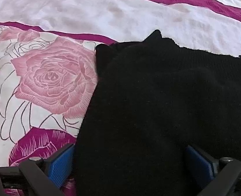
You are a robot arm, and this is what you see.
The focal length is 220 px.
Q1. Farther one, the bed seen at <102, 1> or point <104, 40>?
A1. bed seen at <102, 1>

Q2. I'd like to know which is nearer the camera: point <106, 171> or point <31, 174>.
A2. point <31, 174>

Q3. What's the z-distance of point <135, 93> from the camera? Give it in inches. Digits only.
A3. 7.4

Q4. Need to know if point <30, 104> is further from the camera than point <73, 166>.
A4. Yes.

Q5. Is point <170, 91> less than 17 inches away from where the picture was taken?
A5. Yes.

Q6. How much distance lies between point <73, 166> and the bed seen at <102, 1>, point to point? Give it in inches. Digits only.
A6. 13.0

